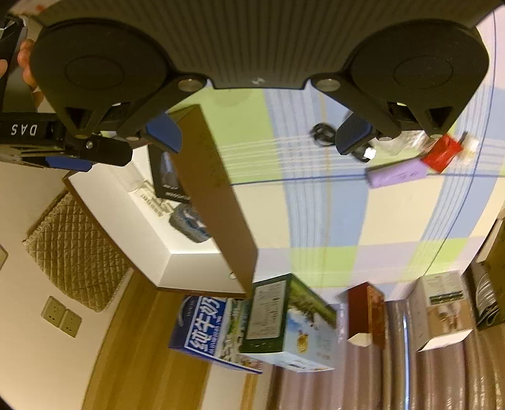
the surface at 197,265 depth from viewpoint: 53.6 cm.
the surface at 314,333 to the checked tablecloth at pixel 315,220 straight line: 31.5 cm.
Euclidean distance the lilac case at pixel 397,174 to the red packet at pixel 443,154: 8.4 cm.
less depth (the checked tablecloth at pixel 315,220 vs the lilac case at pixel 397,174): The lilac case.
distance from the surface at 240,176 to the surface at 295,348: 38.3 cm.
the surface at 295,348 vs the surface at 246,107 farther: The surface at 295,348.
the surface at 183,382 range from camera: 54.3 cm.
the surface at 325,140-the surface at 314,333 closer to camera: The surface at 325,140.
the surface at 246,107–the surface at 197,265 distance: 38.0 cm.
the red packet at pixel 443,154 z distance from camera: 26.6 cm.
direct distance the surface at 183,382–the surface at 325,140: 73.8 cm.
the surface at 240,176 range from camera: 39.5 cm.
